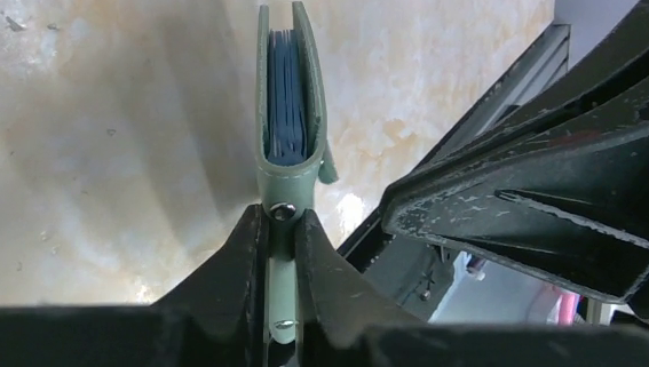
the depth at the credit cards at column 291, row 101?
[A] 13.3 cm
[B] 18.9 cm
[A] 13.3 cm
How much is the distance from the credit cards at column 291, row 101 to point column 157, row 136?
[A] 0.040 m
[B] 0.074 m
[B] 0.074 m
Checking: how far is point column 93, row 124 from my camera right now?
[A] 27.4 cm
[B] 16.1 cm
[B] 16.1 cm
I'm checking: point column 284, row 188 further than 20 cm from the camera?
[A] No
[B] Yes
[A] No
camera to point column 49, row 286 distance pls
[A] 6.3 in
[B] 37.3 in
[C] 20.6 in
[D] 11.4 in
[A] 6.3 in
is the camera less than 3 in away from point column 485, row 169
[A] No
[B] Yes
[A] No
